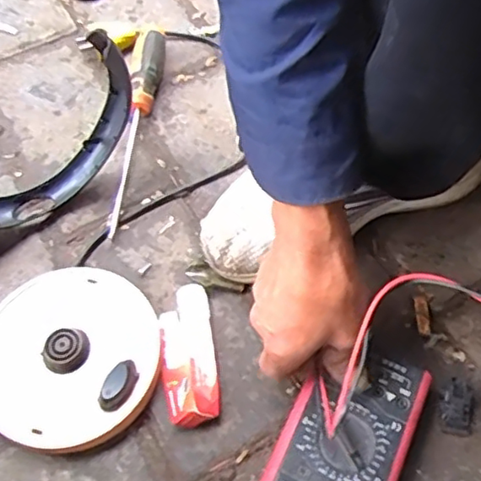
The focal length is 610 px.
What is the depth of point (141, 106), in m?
0.583
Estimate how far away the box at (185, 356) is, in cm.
49.0
